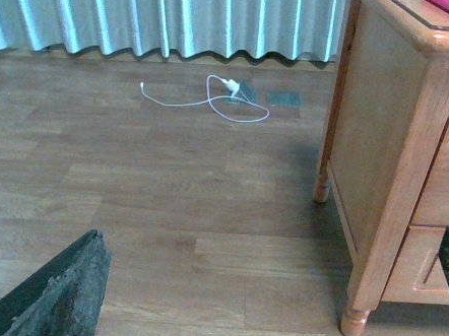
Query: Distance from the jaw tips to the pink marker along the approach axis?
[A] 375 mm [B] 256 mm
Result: [A]
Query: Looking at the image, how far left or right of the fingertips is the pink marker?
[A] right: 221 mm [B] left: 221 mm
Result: [A]
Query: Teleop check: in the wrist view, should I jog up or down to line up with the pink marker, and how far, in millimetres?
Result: up: 5 mm
